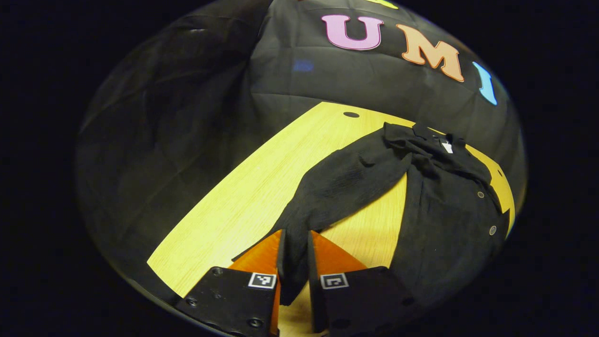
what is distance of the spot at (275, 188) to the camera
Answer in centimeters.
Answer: 17.7
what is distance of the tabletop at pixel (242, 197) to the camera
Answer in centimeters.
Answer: 16.5
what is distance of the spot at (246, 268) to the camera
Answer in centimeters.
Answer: 6.8
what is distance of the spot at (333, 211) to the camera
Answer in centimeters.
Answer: 14.7
